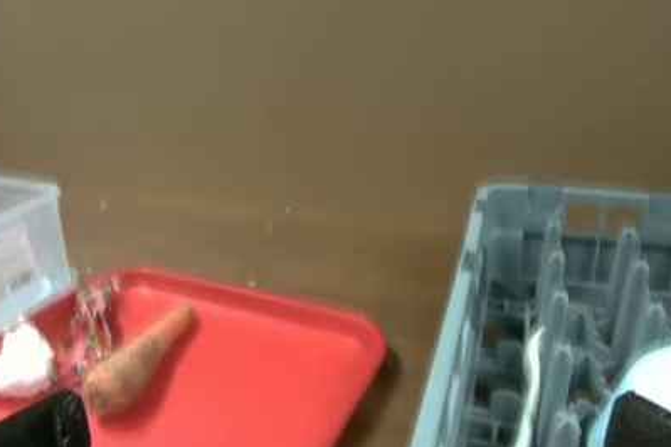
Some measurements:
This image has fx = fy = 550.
Distance from the fingertips to the orange carrot @ (115, 382): 12.5 inches.
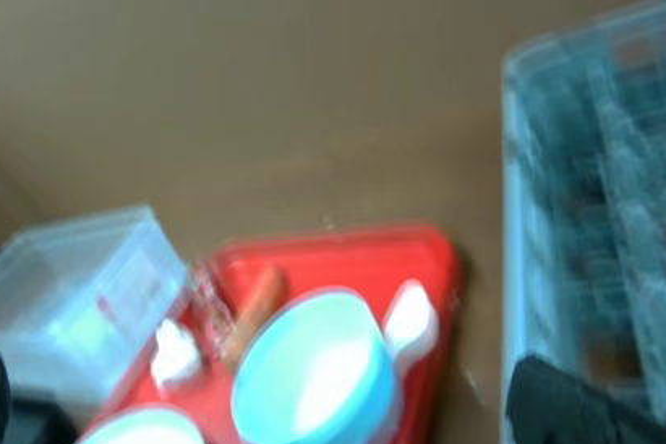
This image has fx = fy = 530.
Distance from the fingertips to the light blue bowl @ (316, 391): 12.7 inches.
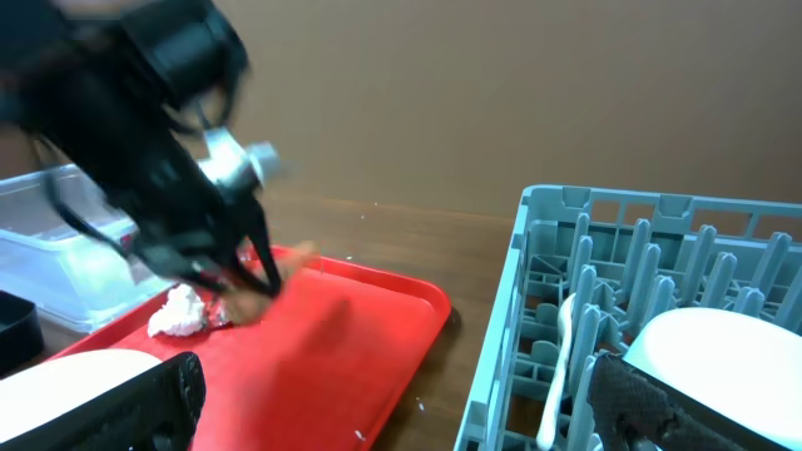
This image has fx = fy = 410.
Distance from the fingertips to the black tray @ (20, 332): 17.3 inches.
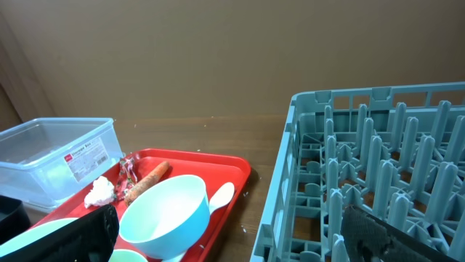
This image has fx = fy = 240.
Distance from the fingertips to the light blue bowl @ (163, 223): 11.1 inches.
